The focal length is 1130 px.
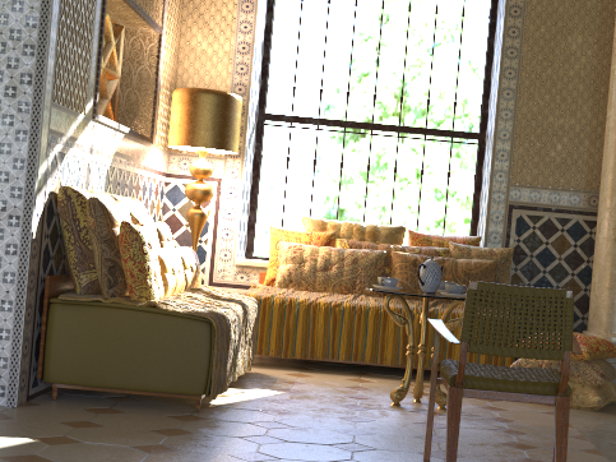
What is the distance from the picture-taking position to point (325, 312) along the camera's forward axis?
1160cm

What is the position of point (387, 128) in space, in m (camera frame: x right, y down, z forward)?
(0.97, -1.26, 13.86)

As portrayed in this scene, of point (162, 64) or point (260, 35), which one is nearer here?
point (162, 64)

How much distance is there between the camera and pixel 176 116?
1201 cm

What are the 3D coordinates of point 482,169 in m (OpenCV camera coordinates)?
(2.15, -0.76, 13.79)

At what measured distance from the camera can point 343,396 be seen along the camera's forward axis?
9920 millimetres

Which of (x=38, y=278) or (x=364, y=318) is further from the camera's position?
(x=364, y=318)

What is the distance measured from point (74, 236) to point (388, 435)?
2789 mm

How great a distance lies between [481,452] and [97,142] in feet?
14.0

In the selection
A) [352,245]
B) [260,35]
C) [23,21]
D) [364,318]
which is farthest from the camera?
[260,35]

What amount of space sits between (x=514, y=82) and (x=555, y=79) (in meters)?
0.47

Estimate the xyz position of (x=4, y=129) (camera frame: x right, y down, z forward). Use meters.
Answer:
(-2.10, -0.70, 8.08)

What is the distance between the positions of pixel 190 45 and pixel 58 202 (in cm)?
475

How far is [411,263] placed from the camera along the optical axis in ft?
39.9

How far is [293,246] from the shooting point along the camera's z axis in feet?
40.3

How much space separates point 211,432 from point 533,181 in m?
6.36

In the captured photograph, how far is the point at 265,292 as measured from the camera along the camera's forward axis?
11842 millimetres

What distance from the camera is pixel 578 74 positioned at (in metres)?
12.8

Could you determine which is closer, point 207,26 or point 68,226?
point 68,226

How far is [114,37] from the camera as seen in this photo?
11.2m

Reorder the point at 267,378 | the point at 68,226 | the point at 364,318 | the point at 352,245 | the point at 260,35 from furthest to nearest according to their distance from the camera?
the point at 260,35
the point at 352,245
the point at 364,318
the point at 267,378
the point at 68,226

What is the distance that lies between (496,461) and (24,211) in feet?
12.0

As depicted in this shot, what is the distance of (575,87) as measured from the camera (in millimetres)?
12783
